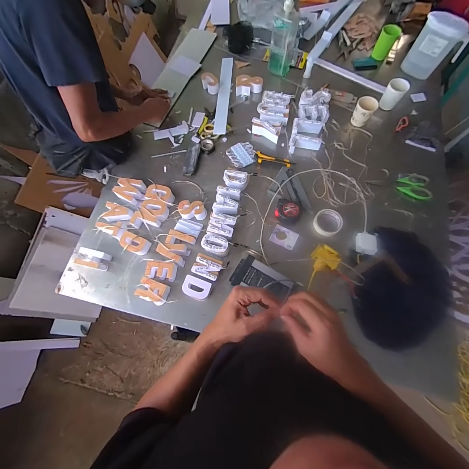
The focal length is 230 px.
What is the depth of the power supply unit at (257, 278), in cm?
70.5
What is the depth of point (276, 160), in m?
0.858
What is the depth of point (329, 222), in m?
0.764
